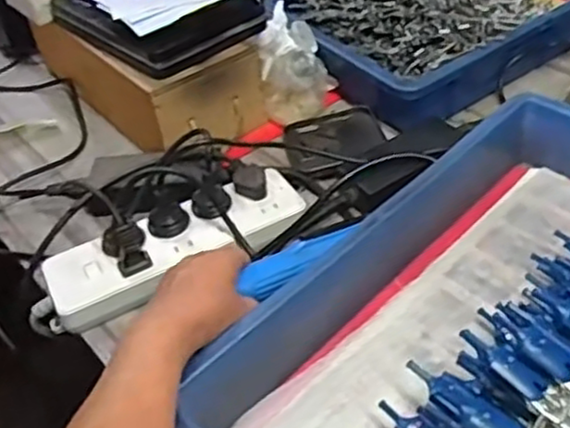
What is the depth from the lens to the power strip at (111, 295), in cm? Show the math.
Opposite edges: (52, 302), (303, 198)
Actual size across the line of sight ≈ 23.9 cm
Apparent size = √((303 − 52)² + (302 − 198)²) = 272 px
Focal length ≈ 690 px
Distance from the camera = focal length × actual size ÷ apparent size = 690 × 23.9 ÷ 272 = 60.6 cm
